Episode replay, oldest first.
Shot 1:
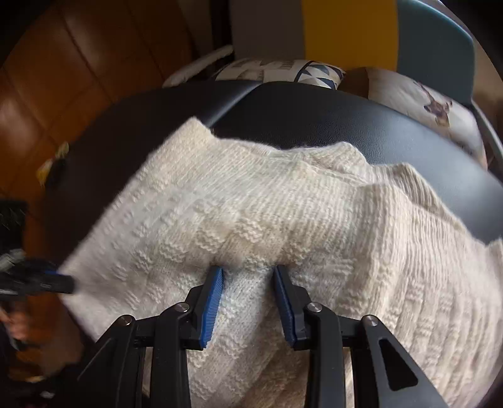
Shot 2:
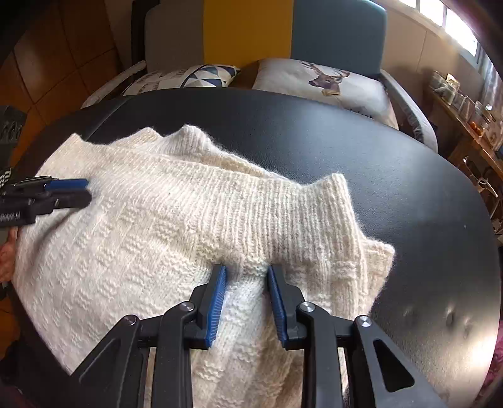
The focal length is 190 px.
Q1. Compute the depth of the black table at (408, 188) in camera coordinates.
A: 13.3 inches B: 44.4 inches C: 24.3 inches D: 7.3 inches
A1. D

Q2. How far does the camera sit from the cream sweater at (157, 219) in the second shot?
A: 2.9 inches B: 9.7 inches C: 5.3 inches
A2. C

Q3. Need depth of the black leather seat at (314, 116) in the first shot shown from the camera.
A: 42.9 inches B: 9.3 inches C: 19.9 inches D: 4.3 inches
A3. B

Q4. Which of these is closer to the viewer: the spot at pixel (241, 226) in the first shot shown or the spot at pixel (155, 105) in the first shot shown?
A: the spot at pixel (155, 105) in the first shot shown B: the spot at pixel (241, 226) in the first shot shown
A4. B

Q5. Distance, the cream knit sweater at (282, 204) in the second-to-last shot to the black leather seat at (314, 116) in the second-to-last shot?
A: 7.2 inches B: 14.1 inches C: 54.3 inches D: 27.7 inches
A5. A

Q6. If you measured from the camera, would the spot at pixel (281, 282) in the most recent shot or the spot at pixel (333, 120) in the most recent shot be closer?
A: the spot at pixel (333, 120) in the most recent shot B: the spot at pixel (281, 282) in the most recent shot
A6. B

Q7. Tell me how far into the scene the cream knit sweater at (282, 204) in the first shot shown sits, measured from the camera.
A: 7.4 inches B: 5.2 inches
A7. B

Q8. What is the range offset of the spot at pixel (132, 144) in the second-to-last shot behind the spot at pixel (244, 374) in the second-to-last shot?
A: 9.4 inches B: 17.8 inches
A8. A

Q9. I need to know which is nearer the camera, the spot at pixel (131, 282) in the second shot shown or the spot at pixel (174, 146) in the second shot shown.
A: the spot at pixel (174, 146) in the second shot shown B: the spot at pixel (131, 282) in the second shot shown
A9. B

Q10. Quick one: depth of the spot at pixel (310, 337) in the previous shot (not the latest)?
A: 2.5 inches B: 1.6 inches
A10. A

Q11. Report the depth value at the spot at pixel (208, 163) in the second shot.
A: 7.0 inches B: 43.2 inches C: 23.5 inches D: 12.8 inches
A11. A

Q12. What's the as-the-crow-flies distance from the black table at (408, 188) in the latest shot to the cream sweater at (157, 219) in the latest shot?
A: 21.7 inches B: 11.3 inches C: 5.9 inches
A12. B

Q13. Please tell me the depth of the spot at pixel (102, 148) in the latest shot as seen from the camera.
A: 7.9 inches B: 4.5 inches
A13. A

